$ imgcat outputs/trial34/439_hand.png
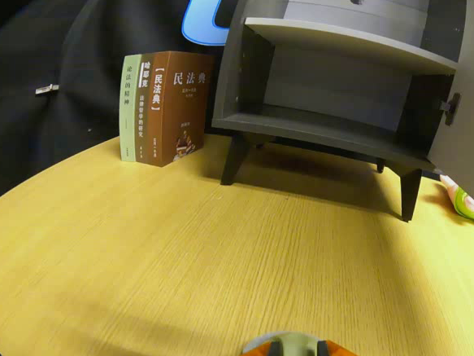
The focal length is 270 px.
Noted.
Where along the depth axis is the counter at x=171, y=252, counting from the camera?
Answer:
Depth: 281 mm.
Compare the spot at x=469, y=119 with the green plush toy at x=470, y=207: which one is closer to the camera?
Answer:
the spot at x=469, y=119
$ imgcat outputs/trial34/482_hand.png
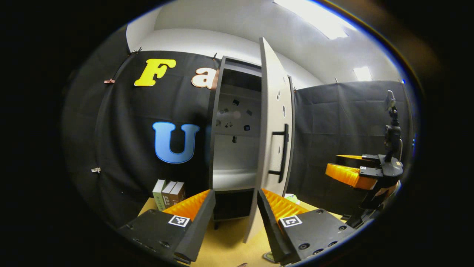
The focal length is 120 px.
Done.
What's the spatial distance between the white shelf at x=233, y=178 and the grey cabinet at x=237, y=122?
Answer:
roughly 393 mm
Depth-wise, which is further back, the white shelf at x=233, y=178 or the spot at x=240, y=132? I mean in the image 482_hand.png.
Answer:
My answer is the spot at x=240, y=132.
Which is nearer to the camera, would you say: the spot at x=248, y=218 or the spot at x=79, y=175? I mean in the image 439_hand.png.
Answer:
That's the spot at x=248, y=218.
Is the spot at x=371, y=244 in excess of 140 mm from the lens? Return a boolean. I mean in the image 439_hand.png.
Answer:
true
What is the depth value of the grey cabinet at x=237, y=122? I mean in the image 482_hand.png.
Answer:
Around 753 mm.
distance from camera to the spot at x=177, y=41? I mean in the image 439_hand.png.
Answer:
The spot at x=177, y=41 sits about 751 mm away.
